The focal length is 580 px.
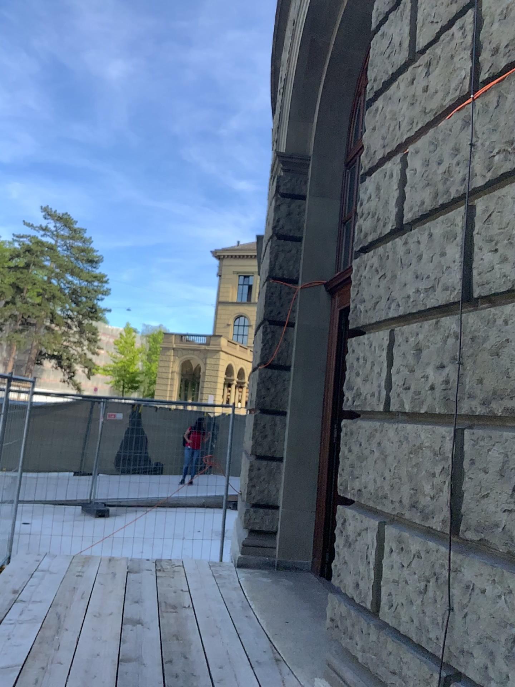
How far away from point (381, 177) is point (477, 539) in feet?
6.99

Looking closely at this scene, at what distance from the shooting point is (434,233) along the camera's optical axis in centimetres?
284

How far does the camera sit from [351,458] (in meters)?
3.35

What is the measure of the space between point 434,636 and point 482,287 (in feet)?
4.88

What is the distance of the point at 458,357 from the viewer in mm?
2523

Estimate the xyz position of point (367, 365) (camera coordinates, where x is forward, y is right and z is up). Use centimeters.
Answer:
(330, 64, -17)

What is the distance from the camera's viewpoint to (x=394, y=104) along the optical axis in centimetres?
341

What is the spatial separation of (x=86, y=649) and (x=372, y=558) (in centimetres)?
204

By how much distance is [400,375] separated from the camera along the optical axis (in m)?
2.96

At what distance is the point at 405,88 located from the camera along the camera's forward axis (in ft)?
10.9

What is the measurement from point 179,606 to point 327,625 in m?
1.67

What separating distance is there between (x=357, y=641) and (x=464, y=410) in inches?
56.4

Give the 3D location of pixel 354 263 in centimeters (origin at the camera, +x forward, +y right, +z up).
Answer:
(360, 61, 46)

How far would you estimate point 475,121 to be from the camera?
8.68 ft

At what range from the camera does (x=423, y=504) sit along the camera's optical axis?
2623 mm

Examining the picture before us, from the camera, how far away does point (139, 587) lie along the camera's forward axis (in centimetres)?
497

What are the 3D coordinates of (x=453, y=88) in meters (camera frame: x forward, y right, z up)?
(2.87, 0.98, 1.24)
